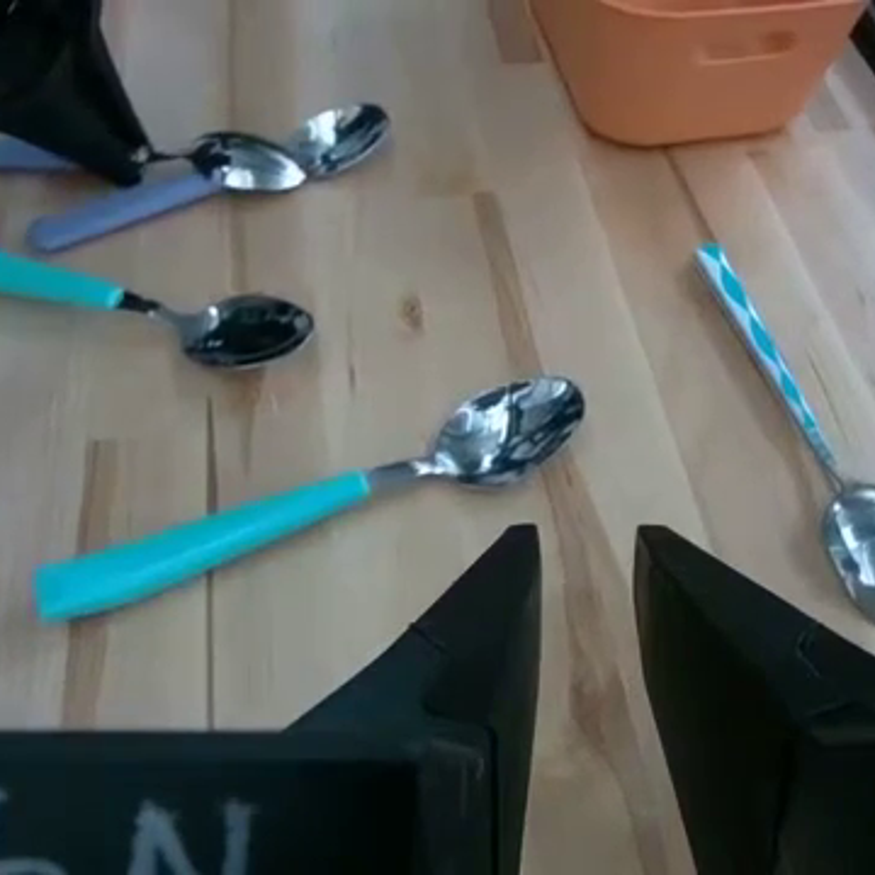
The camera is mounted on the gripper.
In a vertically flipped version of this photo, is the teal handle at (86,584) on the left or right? left
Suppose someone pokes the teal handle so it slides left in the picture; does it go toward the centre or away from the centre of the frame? away from the centre
